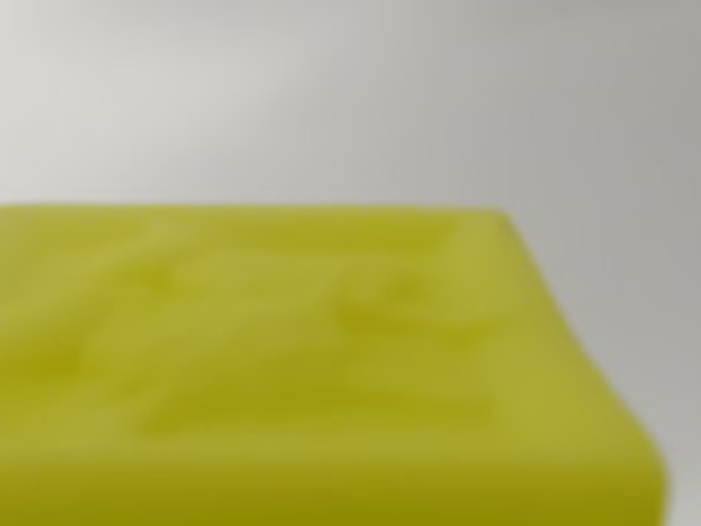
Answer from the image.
Operator: what depth is point (658, 265) at
(Unit: m)
Robot: Approximately 0.346 m
Operator: Report the point-to-point distance between point (658, 265) and point (190, 105). (Unit: m)
Robot: Approximately 0.144 m
Operator: Please report the distance between the lens and point (283, 35). (Unit: m)
Robot: Approximately 0.314 m
Operator: Checking: how far is point (526, 165) from my camera right now (m)?
Robot: Approximately 0.333 m
Operator: Now find how far point (28, 117) is from point (526, 165). (Unit: m)
Robot: Approximately 0.142 m
Operator: Less than 0.18 m from the camera: is that where point (674, 69) is?
Robot: No
Operator: What is the distance between the camera and point (28, 117) (m)?
Robot: Approximately 0.316 m
